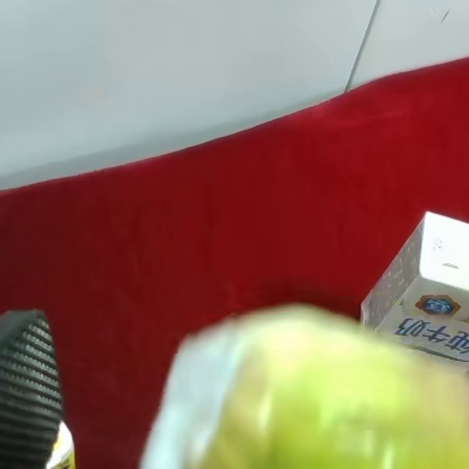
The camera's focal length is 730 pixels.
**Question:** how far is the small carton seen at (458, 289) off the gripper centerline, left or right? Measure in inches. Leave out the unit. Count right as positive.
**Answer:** 2

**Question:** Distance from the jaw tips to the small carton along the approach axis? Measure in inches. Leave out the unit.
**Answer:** 8

